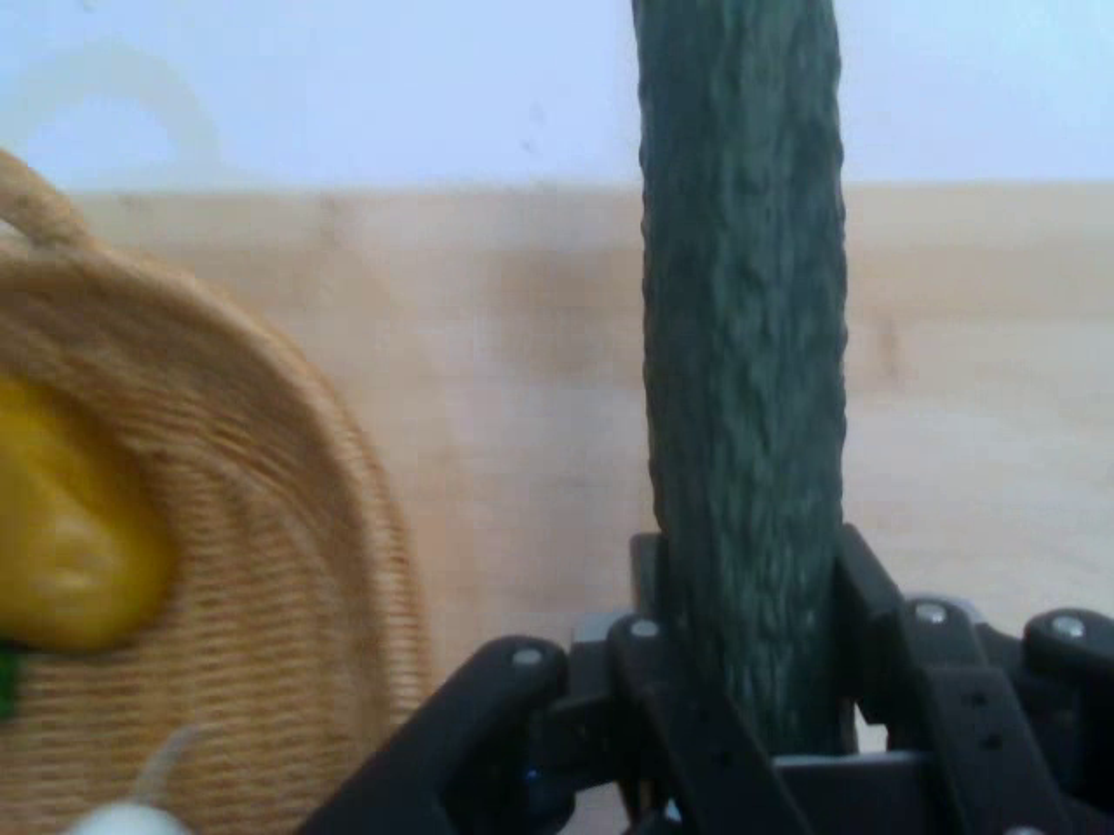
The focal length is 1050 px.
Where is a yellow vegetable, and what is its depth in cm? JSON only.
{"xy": [68, 540], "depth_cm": 30.4}
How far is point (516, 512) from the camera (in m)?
0.331
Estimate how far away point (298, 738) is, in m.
0.321
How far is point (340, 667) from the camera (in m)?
0.323
